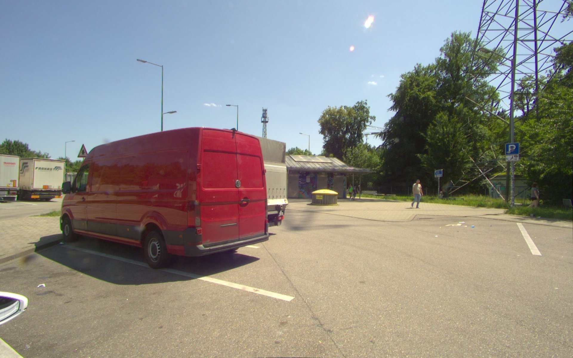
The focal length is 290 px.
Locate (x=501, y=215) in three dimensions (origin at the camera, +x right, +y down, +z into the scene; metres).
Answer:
(10.93, 1.54, 14.91)

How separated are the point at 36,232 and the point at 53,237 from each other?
3.96ft

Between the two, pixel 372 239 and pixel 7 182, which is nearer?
pixel 372 239

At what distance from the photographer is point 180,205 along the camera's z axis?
4.99 meters

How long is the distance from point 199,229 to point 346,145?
6081 cm

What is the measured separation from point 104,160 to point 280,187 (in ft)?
15.7

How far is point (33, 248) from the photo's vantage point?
6.88 metres

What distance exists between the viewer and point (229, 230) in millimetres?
5342

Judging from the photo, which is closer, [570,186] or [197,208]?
[197,208]

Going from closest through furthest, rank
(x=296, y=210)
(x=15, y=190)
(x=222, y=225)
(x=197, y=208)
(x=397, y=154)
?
(x=197, y=208)
(x=222, y=225)
(x=296, y=210)
(x=15, y=190)
(x=397, y=154)

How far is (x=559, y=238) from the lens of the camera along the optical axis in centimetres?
865

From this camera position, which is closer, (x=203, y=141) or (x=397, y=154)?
(x=203, y=141)

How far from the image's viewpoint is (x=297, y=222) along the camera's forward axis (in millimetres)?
12565

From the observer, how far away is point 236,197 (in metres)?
5.46

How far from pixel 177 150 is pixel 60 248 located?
15.2 feet

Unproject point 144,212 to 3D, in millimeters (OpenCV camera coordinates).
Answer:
(-2745, 519, 5644)

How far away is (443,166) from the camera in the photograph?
3094 cm

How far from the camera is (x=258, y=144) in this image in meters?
6.14

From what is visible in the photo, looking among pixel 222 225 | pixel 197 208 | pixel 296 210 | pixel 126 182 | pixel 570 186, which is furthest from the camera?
pixel 570 186

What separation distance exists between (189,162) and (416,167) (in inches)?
1996

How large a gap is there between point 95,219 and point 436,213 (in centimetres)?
1574

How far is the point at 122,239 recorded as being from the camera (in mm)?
6173

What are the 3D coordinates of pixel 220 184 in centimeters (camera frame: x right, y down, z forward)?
(-117, 0, 522)
